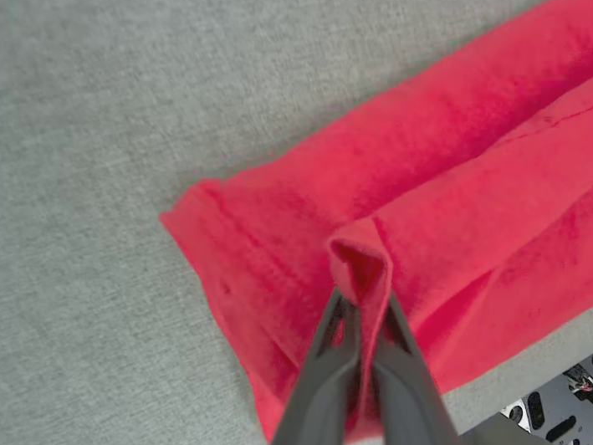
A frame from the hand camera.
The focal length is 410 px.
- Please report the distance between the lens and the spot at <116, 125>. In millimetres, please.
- 126 millimetres
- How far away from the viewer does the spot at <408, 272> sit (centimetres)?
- 11.5 centimetres
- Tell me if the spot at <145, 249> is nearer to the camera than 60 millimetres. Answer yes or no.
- no
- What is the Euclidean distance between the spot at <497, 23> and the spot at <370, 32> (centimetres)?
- 5.1 centimetres
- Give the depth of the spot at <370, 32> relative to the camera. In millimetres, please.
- 135 millimetres
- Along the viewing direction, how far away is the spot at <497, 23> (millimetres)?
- 142 millimetres
